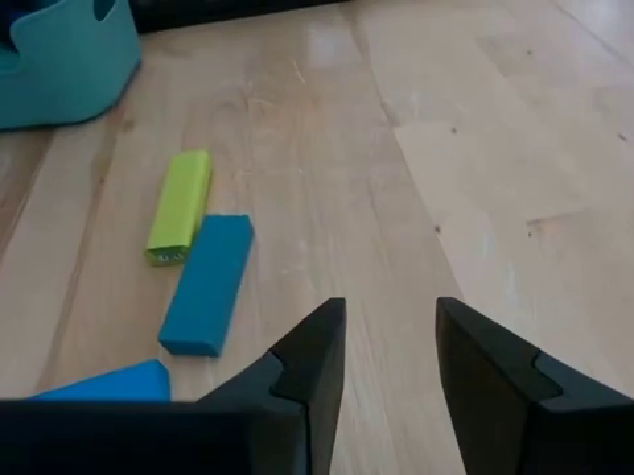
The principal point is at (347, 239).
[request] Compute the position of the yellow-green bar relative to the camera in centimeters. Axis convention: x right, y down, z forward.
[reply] (-9.4, -3.7, 24.9)
